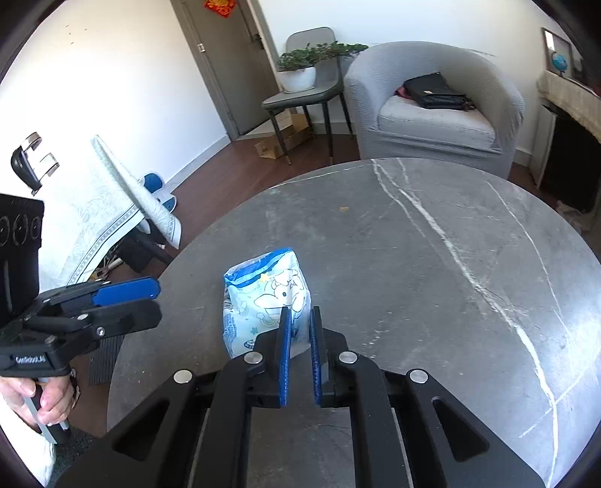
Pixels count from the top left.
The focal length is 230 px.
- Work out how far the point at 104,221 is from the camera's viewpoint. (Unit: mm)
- 440 mm
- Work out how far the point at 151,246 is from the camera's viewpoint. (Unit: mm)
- 669 mm
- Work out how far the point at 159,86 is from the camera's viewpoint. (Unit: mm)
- 1262 mm
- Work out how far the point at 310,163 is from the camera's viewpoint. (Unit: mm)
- 1315 mm
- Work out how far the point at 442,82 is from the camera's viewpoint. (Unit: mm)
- 733 mm
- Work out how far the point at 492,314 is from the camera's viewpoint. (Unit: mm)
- 102 mm
